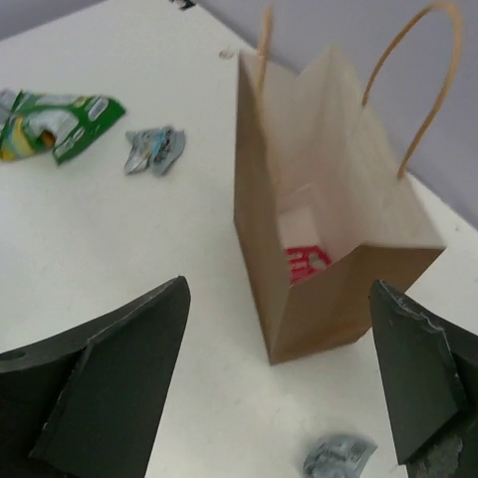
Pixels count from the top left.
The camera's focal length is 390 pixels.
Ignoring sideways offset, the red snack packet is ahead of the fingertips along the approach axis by 227 millimetres.
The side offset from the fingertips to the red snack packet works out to 23 millimetres to the right.
